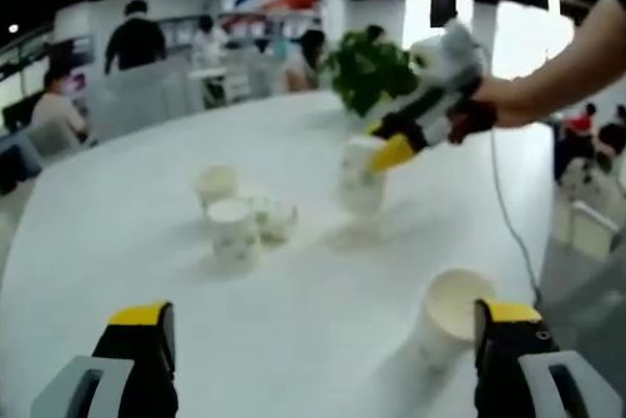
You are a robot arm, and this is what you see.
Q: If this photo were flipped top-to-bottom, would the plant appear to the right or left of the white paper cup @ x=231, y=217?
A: right
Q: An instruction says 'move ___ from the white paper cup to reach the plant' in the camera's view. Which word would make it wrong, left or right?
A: left
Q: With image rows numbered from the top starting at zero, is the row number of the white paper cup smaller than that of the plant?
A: no
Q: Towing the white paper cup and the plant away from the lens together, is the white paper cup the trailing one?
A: yes
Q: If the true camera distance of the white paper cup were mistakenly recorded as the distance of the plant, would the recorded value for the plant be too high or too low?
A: too low
